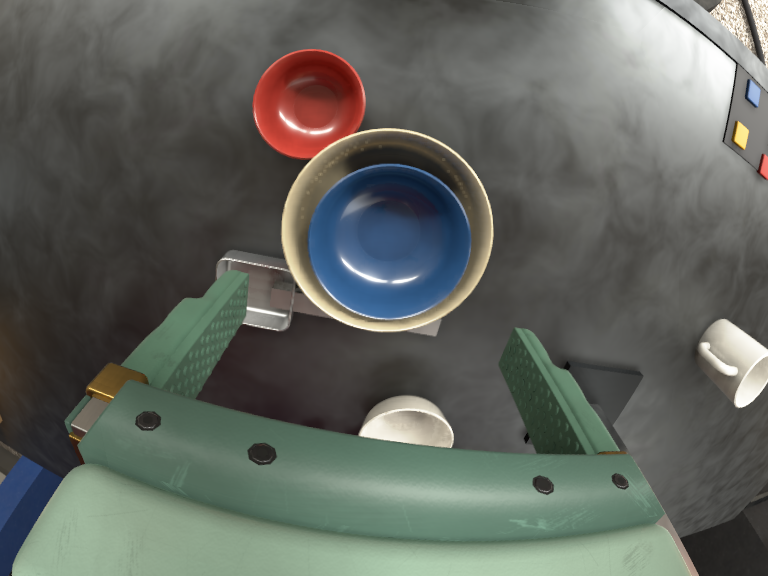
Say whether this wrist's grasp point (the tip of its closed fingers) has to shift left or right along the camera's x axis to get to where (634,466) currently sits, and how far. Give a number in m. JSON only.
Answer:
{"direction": "right", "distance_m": 0.058}

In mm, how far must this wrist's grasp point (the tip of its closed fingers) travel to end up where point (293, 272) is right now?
135

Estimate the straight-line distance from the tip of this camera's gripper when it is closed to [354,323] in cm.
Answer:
13.7

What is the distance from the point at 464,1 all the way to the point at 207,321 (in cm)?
29.6

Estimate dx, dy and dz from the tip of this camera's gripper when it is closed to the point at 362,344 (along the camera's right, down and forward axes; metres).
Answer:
(-0.020, 0.040, 0.206)

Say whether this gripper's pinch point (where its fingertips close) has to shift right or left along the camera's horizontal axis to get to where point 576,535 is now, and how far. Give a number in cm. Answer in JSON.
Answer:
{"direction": "right", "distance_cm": 3.5}

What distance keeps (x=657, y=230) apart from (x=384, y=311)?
0.954ft

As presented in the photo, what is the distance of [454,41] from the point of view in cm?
24.9

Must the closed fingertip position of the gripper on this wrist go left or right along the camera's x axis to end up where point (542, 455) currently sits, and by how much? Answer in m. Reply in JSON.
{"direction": "right", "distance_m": 0.033}

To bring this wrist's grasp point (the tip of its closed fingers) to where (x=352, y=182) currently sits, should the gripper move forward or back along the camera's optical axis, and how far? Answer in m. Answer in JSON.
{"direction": "forward", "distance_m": 0.107}

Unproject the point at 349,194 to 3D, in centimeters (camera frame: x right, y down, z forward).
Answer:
(-2.6, -7.0, 27.7)

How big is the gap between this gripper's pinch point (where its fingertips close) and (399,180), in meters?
0.154

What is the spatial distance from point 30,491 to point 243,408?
6.645 feet

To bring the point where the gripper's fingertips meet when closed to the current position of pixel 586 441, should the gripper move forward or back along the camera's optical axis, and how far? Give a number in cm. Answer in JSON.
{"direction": "back", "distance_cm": 6.0}

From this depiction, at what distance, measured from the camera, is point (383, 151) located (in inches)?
10.55

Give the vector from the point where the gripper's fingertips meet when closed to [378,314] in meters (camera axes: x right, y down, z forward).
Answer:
(-0.003, 0.006, 0.133)

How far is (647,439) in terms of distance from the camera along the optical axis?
43.9 cm

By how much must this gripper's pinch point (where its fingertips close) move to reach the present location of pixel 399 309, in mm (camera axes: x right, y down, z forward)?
(13, 2, 137)

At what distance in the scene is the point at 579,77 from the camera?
0.842 feet

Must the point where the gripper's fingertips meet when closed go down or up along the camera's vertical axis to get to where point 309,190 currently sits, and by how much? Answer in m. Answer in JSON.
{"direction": "up", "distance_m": 0.086}
